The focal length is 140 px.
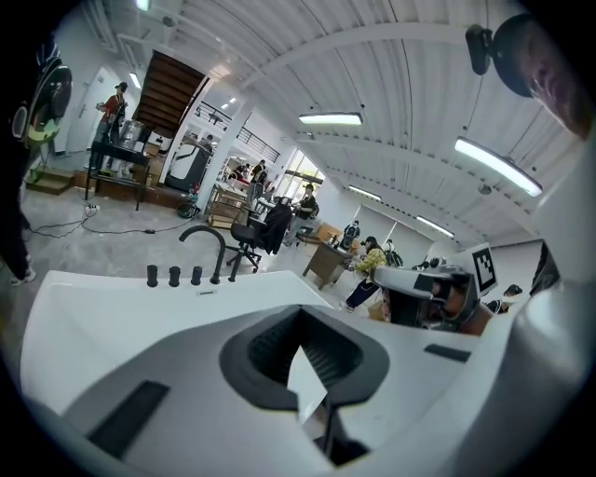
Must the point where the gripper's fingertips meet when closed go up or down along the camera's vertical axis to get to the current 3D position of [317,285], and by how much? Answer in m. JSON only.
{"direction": "down", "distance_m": 0.801}

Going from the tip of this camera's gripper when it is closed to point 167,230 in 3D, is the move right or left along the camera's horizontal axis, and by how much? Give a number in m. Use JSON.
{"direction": "left", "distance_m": 1.819}

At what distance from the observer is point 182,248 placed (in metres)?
1.468

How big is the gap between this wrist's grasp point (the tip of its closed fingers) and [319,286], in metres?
2.372

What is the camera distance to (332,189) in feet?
15.397

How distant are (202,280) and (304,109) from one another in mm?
3062

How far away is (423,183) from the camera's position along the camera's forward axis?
90.36 inches

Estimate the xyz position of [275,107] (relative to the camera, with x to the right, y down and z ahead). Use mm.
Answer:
(-493, -2772, 2352)

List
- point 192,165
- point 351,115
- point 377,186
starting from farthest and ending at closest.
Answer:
1. point 377,186
2. point 192,165
3. point 351,115

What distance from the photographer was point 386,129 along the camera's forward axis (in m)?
1.615

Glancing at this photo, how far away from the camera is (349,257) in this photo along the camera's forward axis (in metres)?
2.341

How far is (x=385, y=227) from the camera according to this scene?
13.820 ft

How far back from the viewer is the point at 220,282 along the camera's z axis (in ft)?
2.141

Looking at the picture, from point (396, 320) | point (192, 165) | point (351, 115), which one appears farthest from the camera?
point (192, 165)

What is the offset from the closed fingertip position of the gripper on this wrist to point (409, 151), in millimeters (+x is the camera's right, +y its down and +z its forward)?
(1793, -1452, 1612)

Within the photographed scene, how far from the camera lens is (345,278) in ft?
11.001

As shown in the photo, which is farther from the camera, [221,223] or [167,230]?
[221,223]

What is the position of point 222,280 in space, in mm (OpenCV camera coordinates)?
(-401, 230, 671)

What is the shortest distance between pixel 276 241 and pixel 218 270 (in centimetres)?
118.7

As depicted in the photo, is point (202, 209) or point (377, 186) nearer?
point (202, 209)

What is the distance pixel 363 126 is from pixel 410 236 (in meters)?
3.765

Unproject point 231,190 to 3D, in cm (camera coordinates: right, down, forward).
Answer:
(-134.1, -94.1, 259.4)

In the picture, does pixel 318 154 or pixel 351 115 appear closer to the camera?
pixel 351 115

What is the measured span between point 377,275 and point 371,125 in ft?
8.637

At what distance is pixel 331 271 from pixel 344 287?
960 millimetres

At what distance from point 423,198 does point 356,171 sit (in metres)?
1.979

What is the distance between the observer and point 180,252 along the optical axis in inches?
54.05
